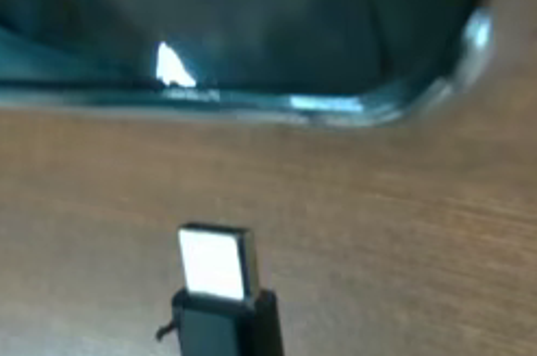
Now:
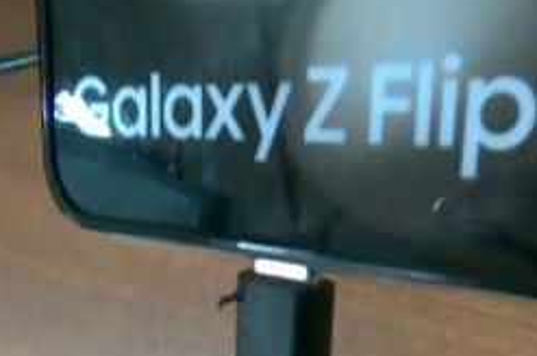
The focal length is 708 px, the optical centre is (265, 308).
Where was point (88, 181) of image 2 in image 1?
moved
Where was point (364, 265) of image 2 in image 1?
moved
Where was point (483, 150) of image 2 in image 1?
moved
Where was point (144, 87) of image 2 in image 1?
moved
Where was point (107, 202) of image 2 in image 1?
moved
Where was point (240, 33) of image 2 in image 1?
out of view
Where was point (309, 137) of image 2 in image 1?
moved
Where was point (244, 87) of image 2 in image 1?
out of view
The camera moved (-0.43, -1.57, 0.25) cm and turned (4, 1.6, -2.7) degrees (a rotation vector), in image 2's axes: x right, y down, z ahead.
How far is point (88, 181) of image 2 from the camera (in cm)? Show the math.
Match in image 1: it moved, so can't triangulate
Estimated depth ≈ 8.4 cm
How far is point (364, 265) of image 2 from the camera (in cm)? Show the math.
Match in image 1: it moved, so can't triangulate
Estimated depth ≈ 6.6 cm
